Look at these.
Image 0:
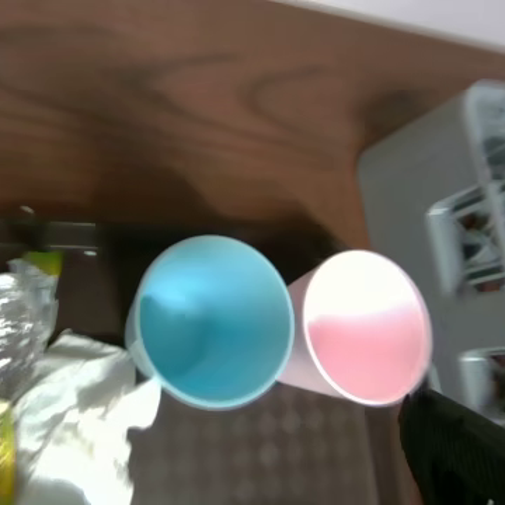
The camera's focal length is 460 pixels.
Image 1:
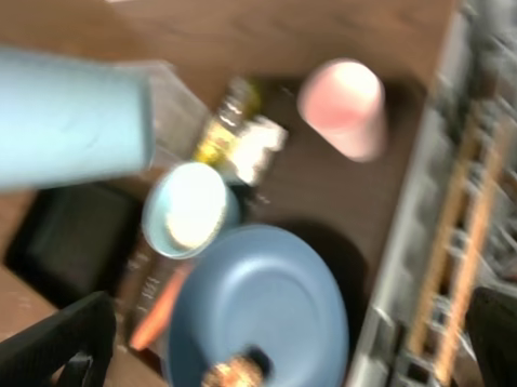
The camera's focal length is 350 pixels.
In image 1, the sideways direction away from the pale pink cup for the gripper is left.
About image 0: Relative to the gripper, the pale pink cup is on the right.
